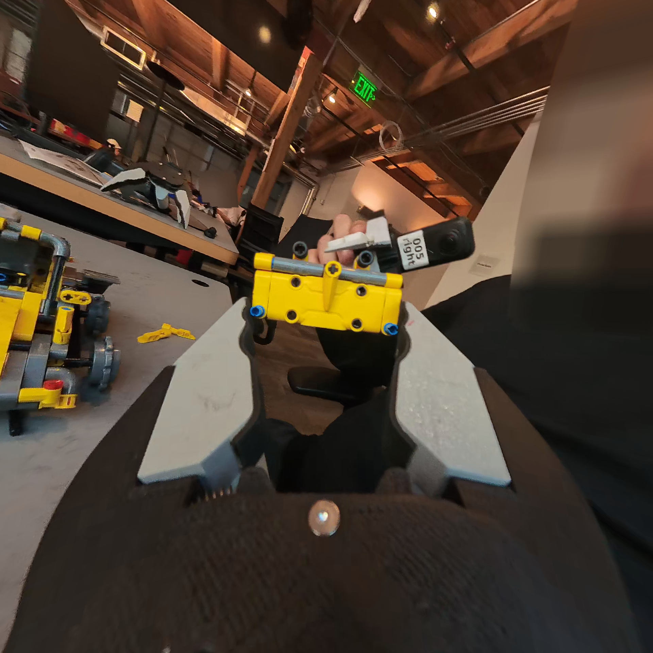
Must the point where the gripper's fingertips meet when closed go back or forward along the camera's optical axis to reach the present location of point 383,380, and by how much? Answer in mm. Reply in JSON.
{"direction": "forward", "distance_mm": 320}

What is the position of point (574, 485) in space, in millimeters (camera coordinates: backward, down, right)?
(-59, 34, 53)

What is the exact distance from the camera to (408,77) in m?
3.691

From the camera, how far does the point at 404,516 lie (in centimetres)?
5.0

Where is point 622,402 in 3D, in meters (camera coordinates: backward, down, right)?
(-0.199, 0.055, 0.215)

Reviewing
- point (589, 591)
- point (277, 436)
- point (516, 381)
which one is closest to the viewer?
point (589, 591)

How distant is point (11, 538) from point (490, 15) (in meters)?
4.107

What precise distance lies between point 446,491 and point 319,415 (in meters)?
1.659

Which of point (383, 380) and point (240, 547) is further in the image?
point (383, 380)

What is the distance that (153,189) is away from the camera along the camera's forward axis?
2.230ft

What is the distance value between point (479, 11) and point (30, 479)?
13.444 feet

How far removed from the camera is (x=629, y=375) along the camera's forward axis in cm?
20.6

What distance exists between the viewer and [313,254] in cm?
29.9

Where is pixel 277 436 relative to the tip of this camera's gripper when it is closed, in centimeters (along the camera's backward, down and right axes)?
(-22.2, 16.5, -6.7)

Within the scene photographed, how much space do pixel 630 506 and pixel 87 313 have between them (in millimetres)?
424

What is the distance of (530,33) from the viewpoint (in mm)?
2194

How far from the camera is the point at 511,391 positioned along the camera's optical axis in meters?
0.249

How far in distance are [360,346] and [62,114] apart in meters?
1.365

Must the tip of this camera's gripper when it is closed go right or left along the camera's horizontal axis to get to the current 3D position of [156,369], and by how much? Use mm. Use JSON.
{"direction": "left", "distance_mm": 158}

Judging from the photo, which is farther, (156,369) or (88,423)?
(156,369)

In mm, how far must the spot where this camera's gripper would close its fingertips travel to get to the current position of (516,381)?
212

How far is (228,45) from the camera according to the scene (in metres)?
2.951

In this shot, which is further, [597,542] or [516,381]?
[516,381]

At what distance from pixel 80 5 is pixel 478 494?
862.2 centimetres

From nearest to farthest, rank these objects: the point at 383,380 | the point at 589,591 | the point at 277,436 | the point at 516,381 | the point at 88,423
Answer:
the point at 589,591
the point at 88,423
the point at 516,381
the point at 277,436
the point at 383,380

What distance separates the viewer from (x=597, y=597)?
44 mm

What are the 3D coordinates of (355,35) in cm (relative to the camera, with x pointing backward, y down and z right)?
(-329.7, -350.1, 35.4)
